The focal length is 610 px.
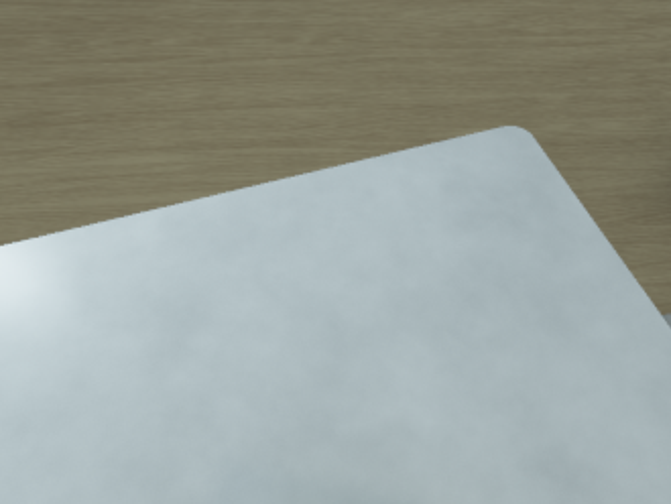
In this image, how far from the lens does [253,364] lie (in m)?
0.359

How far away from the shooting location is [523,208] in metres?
0.435

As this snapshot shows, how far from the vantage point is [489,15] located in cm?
216.0

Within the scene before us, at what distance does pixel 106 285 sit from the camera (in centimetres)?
39.0

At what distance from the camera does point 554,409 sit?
13.50 inches

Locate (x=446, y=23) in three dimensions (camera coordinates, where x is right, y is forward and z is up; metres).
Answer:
(0.384, 2.123, 0.760)

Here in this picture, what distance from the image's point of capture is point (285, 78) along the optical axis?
192.9 centimetres

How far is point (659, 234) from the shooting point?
1603mm

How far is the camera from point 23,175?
65.80 inches

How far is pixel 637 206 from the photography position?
5.451 ft
